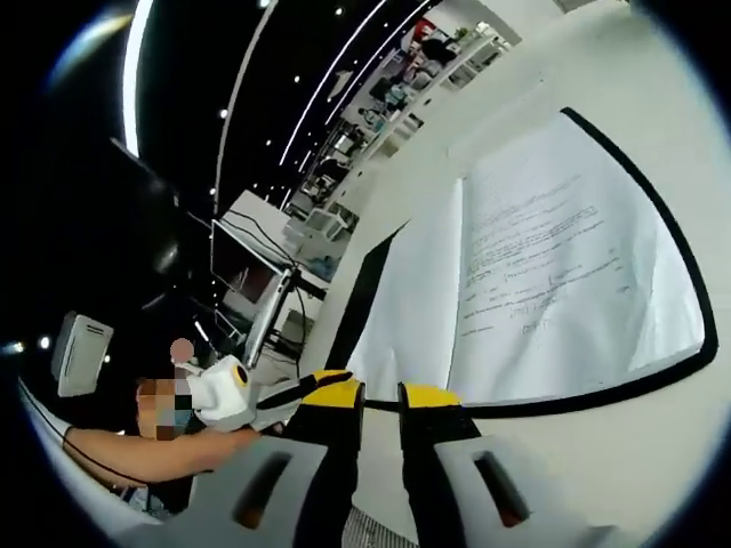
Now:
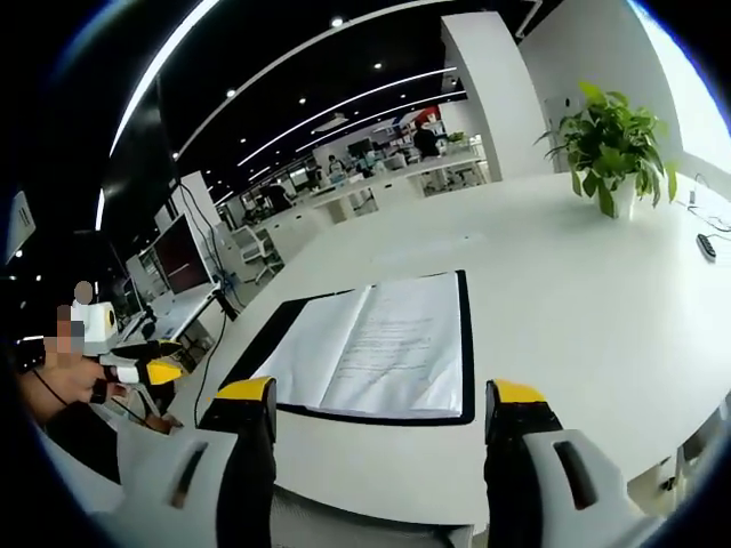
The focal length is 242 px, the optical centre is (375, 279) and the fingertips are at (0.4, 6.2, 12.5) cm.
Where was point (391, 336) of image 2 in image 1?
[528, 227]
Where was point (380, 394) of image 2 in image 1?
[557, 348]
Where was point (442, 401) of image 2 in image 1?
[680, 331]
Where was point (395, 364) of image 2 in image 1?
[561, 275]
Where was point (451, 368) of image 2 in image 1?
[663, 250]
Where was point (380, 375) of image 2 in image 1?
[542, 306]
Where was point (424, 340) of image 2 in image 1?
[587, 213]
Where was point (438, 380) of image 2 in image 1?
[655, 284]
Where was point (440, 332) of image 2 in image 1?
[604, 191]
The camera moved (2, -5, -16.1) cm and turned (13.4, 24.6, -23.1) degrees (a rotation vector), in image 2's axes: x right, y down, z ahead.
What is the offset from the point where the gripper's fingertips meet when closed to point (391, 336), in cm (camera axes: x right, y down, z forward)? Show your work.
Same point in image 1: (528, 227)
Lens distortion: too large to triangulate
Estimated depth ~ 36.9 cm
Right of the camera ~ 2.5 cm
Down from the camera ~ 8.9 cm
Offset = (right, down, depth) - fingertips = (2.5, 8.9, 36.9) - (0.4, 6.2, 12.5) = (2.1, 2.7, 24.4) cm
Is that point where the fingertips would close? no
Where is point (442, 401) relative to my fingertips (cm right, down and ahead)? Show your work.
Same point in image 1: (680, 331)
Lens distortion: too large to triangulate
Estimated depth ~ 23.3 cm
Right of the camera ~ 7.4 cm
Down from the camera ~ 13.4 cm
Offset = (right, down, depth) - fingertips = (7.4, 13.4, 23.3) - (0.4, 6.2, 12.5) = (7.0, 7.2, 10.8) cm
Is that point where the fingertips would close? no
